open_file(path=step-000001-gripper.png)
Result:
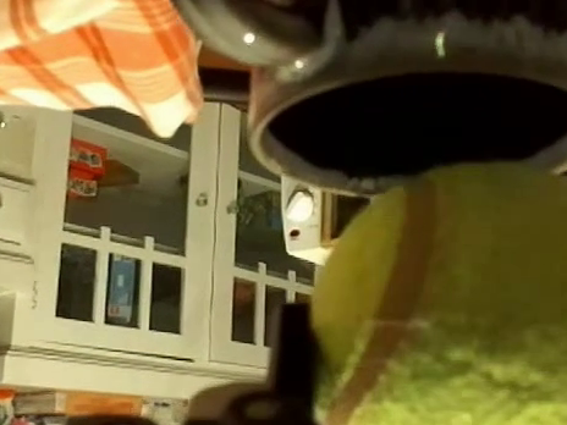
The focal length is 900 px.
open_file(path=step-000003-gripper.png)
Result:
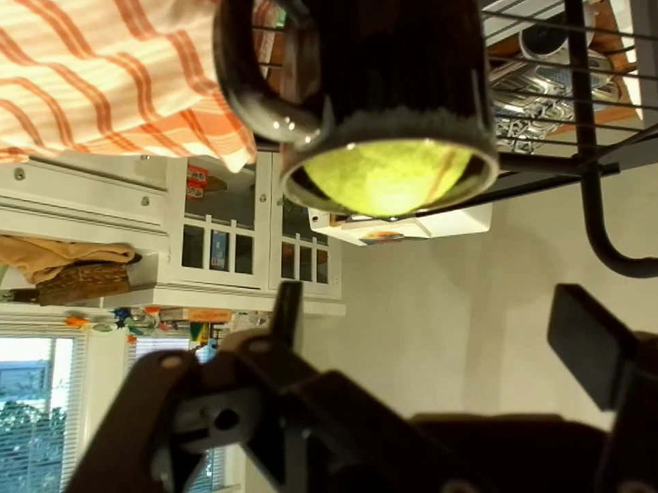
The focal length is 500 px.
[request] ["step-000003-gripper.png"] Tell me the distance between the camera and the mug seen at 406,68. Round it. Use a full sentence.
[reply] The estimated depth of the mug seen at 406,68 from the camera is 15 centimeters.
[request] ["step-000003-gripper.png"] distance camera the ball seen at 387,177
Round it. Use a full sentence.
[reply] The range from the camera to the ball seen at 387,177 is 16 centimeters.
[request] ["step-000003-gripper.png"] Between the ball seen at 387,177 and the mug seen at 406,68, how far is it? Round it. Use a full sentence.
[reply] The vector from the mug seen at 406,68 to the ball seen at 387,177 has a length of 3 centimeters.
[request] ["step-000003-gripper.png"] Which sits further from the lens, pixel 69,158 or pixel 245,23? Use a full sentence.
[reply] Between pixel 245,23 and pixel 69,158, the one lying at greater depth is pixel 69,158.
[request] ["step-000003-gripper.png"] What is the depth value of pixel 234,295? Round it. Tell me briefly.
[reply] Pixel 234,295 has a depth from the camera of 232 centimeters.
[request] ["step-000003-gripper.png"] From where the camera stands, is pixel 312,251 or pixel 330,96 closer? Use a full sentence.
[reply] Weighing pixel 312,251 against pixel 330,96 for camera distance, the nearer is pixel 330,96.
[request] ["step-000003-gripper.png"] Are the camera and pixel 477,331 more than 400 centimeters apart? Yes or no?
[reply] no
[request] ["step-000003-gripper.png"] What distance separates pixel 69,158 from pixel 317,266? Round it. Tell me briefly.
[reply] The distance of pixel 69,158 from pixel 317,266 is about 140 centimeters.
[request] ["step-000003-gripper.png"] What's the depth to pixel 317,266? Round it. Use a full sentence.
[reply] The estimated depth of pixel 317,266 from the camera is 279 centimeters.
